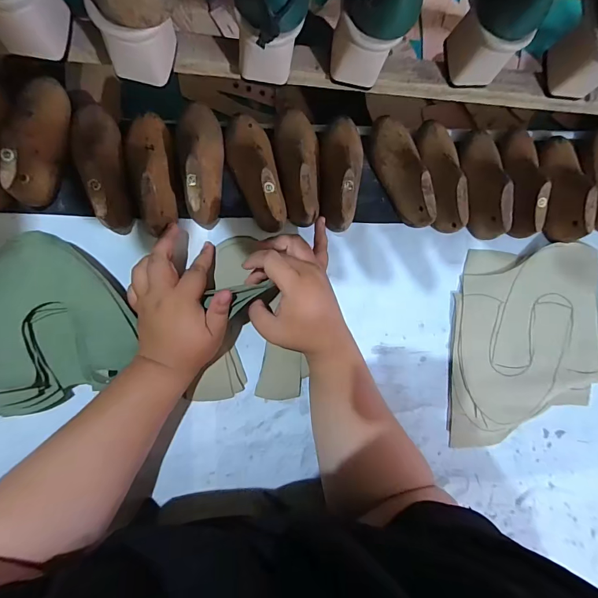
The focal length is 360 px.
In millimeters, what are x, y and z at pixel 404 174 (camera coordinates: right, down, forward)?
(127, -150, 433)

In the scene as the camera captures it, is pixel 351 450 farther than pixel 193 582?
Yes

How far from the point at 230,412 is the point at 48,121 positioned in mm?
376

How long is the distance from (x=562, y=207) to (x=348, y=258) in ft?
0.935

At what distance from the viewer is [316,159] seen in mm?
425

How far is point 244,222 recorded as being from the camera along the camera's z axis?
44.7 centimetres

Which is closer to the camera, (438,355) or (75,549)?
(75,549)

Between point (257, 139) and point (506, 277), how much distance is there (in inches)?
14.42

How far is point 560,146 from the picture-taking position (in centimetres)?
46.8

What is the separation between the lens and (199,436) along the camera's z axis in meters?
0.435

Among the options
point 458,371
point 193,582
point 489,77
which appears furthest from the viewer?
point 458,371

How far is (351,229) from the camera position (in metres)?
0.459

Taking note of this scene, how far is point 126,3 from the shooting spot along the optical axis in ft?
0.768

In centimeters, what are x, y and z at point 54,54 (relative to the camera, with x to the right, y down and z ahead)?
(-20.0, -19.9, 29.5)

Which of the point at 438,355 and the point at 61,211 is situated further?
the point at 438,355

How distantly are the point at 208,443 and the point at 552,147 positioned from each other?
1.904 ft

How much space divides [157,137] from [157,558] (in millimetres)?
396

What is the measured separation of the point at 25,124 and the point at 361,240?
38.2 cm

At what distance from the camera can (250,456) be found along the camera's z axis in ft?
1.463

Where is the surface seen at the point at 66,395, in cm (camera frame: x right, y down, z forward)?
(-26.2, 10.9, 40.6)

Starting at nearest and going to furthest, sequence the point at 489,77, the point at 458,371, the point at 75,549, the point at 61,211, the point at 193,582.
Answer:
the point at 193,582
the point at 75,549
the point at 489,77
the point at 61,211
the point at 458,371

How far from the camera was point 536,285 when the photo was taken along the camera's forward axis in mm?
478

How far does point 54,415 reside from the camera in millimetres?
432
